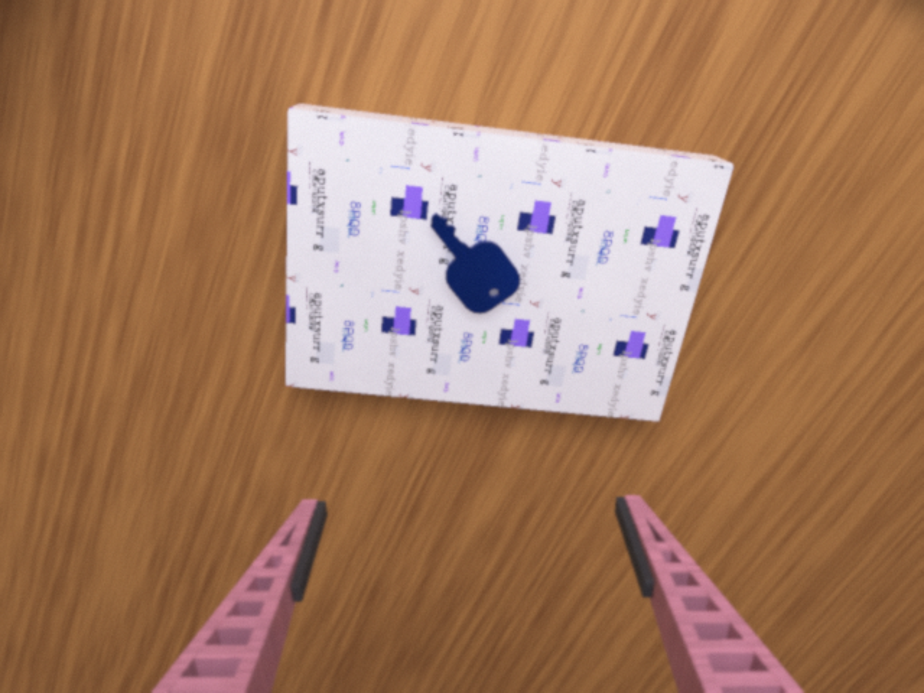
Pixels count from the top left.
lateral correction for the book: right
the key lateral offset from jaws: 0.4 cm right
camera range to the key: 27.6 cm
